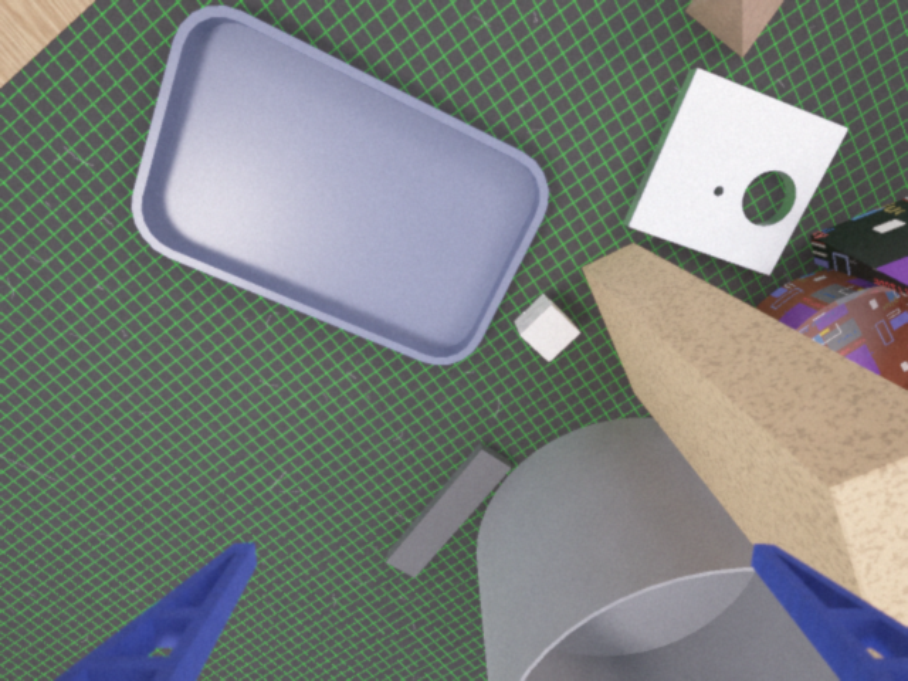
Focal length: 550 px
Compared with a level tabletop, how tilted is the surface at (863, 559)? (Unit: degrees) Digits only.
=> 2
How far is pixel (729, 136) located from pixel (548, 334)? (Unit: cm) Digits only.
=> 16.6
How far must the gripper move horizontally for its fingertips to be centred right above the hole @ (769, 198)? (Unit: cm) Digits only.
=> 20.9
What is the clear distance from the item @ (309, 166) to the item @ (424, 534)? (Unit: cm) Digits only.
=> 7.9
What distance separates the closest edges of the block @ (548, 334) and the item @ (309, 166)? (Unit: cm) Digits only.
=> 2.1
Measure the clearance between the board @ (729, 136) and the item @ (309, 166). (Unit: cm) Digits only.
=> 5.9
